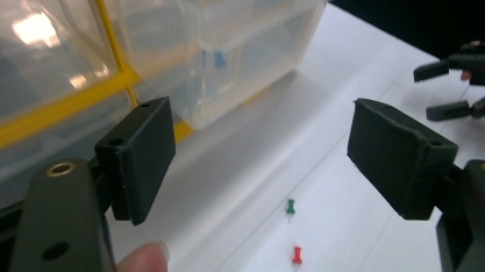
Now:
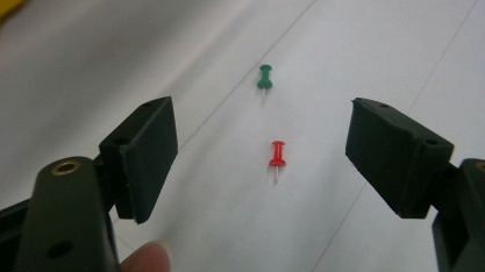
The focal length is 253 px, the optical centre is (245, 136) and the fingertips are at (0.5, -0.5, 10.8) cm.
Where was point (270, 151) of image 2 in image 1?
[293, 253]
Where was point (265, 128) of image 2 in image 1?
[290, 238]
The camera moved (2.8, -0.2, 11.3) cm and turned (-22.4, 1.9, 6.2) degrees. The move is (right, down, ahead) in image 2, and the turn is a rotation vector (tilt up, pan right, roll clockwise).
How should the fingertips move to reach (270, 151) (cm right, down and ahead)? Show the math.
In image 1: (293, 253)
Lens distortion: small
Corrected for the turn = (293, 253) rotated by (22.4, -1.9, -6.2) degrees = (287, 142)
Disparity in x = 287 - 270 = 17 px
Pixels from centre = 287 - 245 = 42 px
Depth = (focal length * move right - pixels from centre * move ahead) / disparity = (253 * 2.8 - 42 * 11.3) / 17 = (708.4 - 474.6) / 17 = 233.8 / 17 = 13.8 cm
Right of the camera = (x - centre x) * depth / focal length = (270 - 245) * 13.8 / 253 = 1.4 cm
Down from the camera = (y - centre y) * depth / focal length = (151 - 136) * 13.8 / 253 = 0.8 cm
Offset = (right, down, depth) - fingertips = (1.4, 0.8, 13.8) - (0.5, -0.5, 10.8) = (0.9, 1.3, 3.0) cm
Between the fingers? no
